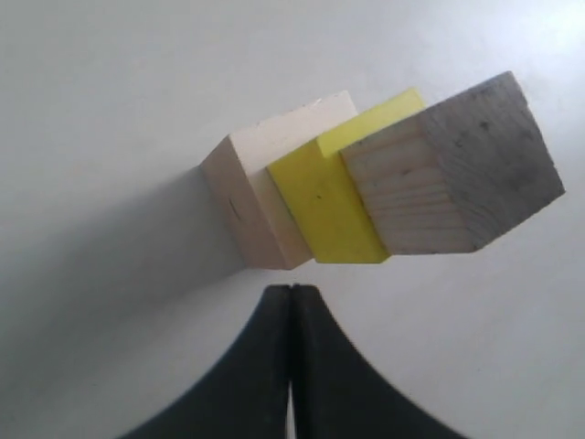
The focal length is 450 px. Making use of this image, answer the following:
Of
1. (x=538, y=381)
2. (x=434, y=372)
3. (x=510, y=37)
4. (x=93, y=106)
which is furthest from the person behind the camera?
(x=510, y=37)

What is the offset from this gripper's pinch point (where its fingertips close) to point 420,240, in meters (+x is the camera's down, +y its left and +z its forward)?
(-0.017, -0.045, 0.045)

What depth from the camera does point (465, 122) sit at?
0.477 feet

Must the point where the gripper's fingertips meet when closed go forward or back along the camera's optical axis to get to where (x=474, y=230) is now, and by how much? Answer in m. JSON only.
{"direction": "forward", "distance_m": 0.023}

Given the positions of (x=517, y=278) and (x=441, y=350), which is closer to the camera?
(x=441, y=350)

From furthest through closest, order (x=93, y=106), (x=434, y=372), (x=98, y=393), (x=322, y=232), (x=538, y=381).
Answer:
(x=538, y=381)
(x=434, y=372)
(x=93, y=106)
(x=98, y=393)
(x=322, y=232)

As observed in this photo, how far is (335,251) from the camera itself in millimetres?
214

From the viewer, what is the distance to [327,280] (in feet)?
1.083

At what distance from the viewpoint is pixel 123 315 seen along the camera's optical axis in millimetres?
276

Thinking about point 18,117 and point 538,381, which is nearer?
point 18,117

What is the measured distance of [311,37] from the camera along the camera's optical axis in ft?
1.161

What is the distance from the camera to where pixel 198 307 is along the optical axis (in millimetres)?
293

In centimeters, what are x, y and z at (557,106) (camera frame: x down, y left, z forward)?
(-9.1, -26.3, 44.9)

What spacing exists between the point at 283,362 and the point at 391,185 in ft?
0.304

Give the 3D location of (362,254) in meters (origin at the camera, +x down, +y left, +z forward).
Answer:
(0.024, -0.031, 0.194)

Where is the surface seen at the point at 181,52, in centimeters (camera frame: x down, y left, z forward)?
(-10.1, 7.6, 31.3)

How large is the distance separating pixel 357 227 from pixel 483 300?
24.8 cm

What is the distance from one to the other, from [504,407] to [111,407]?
0.305 meters

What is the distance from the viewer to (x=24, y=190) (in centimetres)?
26.5

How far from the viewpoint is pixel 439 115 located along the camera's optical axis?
143 mm

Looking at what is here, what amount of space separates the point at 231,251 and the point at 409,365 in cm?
16.5

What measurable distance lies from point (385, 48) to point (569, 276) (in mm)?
271

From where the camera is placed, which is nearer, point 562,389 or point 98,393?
point 98,393

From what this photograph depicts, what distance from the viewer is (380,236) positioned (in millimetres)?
186

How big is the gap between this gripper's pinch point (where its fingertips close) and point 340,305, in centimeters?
21.9

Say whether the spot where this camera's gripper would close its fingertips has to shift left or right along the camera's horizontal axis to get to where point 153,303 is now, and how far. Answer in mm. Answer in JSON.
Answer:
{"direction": "left", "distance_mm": 88}

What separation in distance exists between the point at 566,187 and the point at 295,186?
343 millimetres
